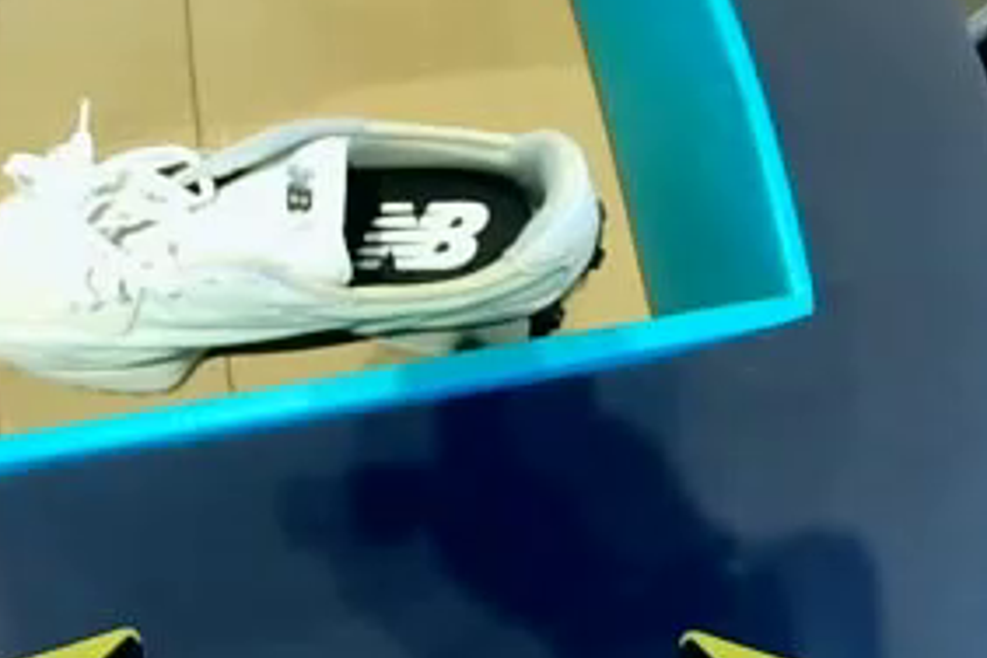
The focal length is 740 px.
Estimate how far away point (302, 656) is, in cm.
34.5
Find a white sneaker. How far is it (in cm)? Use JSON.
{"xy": [278, 253], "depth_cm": 24.4}
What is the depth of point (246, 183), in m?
0.253
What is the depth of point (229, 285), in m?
0.252
